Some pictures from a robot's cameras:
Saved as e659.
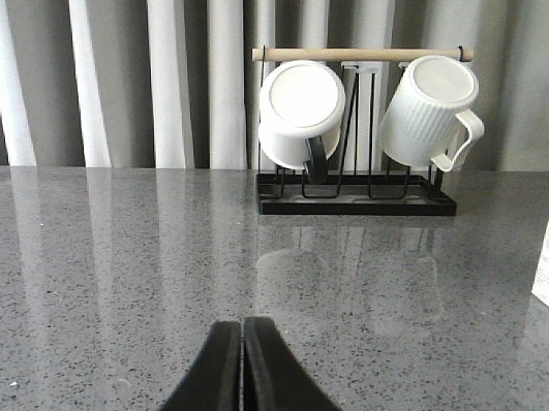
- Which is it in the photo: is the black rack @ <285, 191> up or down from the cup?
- down
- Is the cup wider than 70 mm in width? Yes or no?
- yes
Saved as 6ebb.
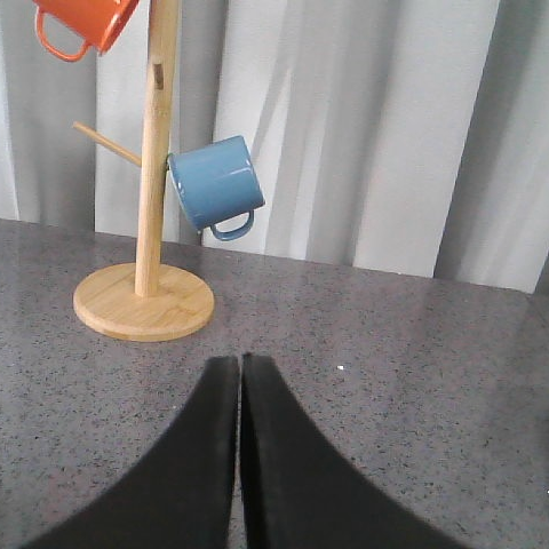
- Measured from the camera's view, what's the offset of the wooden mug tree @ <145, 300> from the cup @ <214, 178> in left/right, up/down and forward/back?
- 68 mm to the left, 106 mm down and 60 mm forward
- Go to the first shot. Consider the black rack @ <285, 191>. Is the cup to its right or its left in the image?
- right
